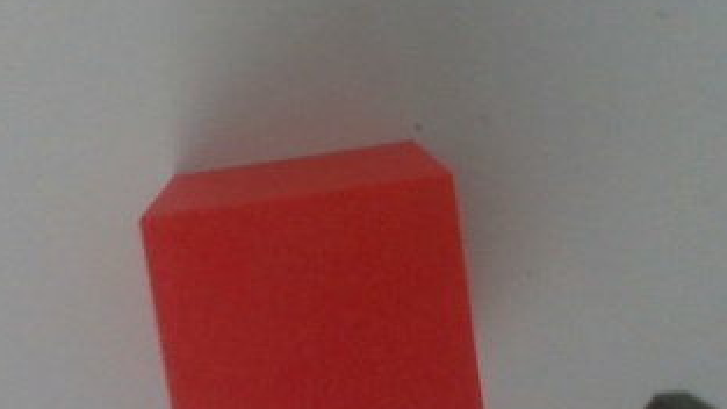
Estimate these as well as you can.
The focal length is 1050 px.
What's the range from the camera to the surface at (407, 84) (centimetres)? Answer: 21.2
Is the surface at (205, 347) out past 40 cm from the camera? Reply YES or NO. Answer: NO
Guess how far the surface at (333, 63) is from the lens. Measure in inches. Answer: 8.3
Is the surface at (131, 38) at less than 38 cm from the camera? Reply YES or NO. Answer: YES
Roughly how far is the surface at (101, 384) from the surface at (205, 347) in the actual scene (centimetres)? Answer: 6.2
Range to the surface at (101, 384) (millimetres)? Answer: 213
